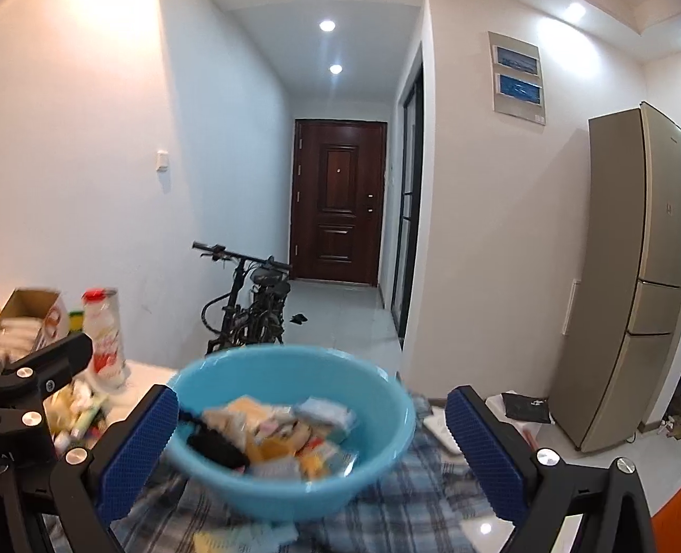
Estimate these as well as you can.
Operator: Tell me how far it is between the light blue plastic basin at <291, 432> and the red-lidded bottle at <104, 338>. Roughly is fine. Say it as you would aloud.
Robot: Thirty-eight centimetres.
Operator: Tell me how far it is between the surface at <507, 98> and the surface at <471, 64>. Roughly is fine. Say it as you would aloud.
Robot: Twenty-four centimetres.
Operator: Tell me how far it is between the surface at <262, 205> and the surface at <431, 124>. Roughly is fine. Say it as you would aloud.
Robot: One hundred eighty-seven centimetres.
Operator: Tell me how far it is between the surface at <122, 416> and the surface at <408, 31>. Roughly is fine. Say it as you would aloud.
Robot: Two hundred sixty-eight centimetres.
